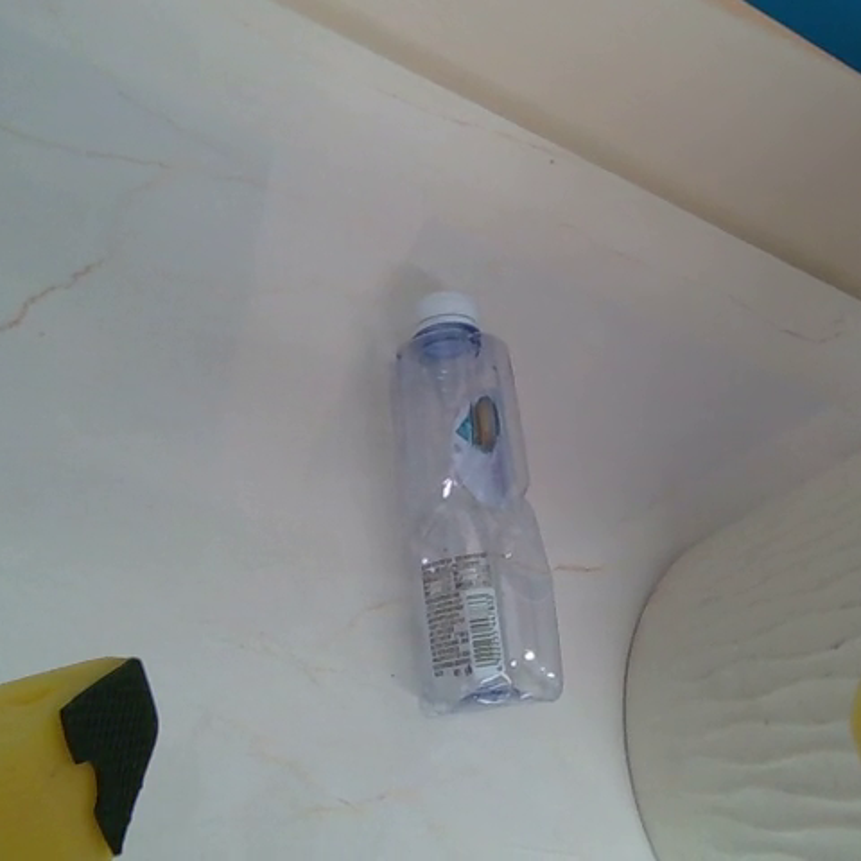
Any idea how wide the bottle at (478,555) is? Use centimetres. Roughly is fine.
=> about 5 cm
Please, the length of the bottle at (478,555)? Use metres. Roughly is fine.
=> about 0.18 m
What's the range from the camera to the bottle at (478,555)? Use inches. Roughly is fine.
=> about 10 in
